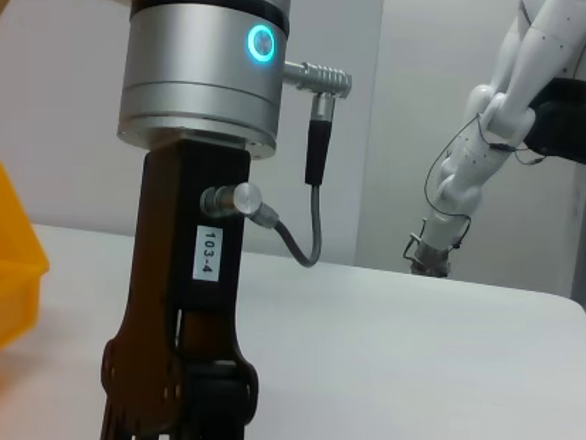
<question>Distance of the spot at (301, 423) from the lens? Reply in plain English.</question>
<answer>It's roughly 18.7 inches from the lens.</answer>
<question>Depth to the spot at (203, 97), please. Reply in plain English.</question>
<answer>Looks like 11.6 inches.</answer>
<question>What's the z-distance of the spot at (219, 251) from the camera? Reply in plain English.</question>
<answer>The camera is 11.8 inches from the spot at (219, 251).</answer>
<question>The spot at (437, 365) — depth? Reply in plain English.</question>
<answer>23.0 inches from the camera.</answer>
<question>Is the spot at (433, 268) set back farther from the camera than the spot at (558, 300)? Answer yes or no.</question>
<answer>yes</answer>
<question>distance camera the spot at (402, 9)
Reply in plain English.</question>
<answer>Maybe 91.1 inches.</answer>
